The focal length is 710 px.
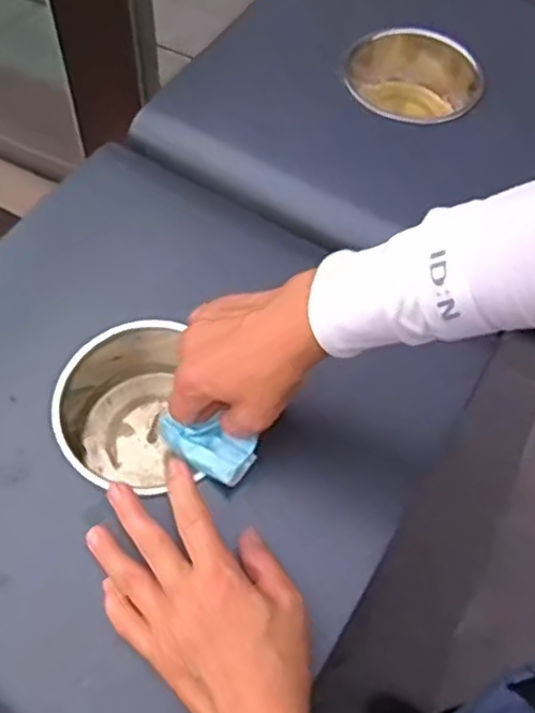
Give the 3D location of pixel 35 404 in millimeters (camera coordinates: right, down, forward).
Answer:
(-155, 31, 468)

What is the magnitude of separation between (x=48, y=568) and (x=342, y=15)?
54.2 cm

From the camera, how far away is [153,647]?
1.267 ft

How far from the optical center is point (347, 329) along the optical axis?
0.361m

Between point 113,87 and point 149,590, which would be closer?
point 149,590

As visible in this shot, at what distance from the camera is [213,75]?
64.1cm

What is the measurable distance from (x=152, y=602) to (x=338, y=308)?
0.190 metres

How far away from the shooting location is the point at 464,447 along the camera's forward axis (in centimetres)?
144.1

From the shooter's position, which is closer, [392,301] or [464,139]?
[392,301]

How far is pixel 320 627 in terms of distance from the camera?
16.30 inches

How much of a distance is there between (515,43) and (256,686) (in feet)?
1.867

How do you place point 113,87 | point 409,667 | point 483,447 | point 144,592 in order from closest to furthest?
1. point 144,592
2. point 113,87
3. point 409,667
4. point 483,447

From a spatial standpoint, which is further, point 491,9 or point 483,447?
point 483,447

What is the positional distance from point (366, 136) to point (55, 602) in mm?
484

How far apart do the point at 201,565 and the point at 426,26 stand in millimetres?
542

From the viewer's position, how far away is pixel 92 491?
442mm

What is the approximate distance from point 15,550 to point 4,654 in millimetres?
56

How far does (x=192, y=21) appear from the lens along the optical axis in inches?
80.43

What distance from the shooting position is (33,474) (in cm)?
44.3

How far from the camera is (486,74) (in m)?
0.644

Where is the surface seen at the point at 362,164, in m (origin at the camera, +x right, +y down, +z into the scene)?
(0.090, -0.184, 0.677)

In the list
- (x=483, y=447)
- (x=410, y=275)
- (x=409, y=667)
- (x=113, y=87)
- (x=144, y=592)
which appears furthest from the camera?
(x=483, y=447)

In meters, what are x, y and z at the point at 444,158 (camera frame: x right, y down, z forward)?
(0.163, -0.185, 0.664)
